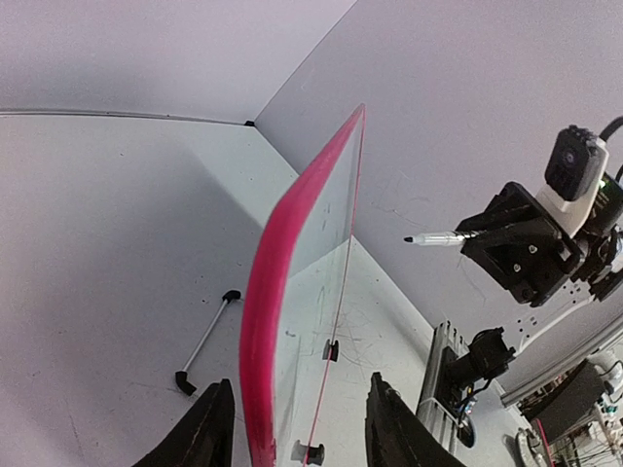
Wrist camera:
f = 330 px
The distance between the camera and the spot at pixel (55, 182) comes out to 0.323 m.
By my estimate, the spot at pixel (133, 343) is 0.276 m from the camera.
Relative to the camera, the spot at pixel (320, 27) sits at a depth of 0.738 m.
The photo places the spot at pixel (164, 383) at a depth of 0.269 m.
The spot at pixel (414, 177) has a depth from the camera of 0.752 m.
The spot at pixel (533, 102) is at a depth of 0.591 m.
